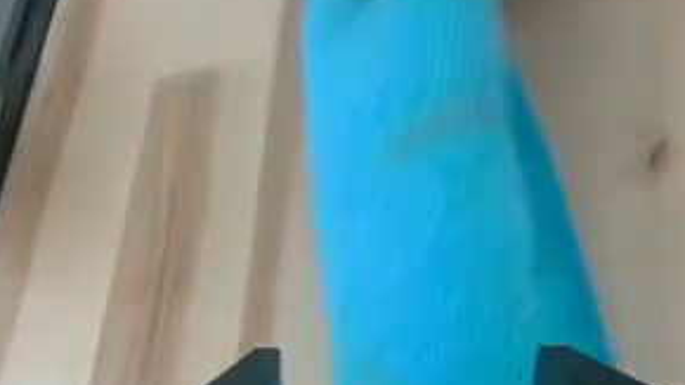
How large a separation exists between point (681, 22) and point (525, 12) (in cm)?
3.8

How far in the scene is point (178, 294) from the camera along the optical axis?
199 millimetres

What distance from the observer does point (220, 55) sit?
0.238 m

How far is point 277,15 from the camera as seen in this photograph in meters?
0.237

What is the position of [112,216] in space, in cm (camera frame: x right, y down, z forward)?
(-6.7, 0.7, 22.2)

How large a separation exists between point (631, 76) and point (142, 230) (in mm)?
134

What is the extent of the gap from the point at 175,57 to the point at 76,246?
0.221ft

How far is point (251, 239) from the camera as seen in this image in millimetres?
199

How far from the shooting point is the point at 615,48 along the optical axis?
0.186 m

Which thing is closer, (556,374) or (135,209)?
(556,374)

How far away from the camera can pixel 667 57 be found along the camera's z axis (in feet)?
0.589

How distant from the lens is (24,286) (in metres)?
0.221

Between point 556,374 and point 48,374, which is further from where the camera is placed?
point 48,374

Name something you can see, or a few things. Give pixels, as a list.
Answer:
- roll (440, 263)

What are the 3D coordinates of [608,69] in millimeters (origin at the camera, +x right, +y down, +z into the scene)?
(63, -29, 184)

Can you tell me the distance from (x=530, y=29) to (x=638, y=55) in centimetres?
2.8

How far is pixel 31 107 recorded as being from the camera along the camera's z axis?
0.261 m
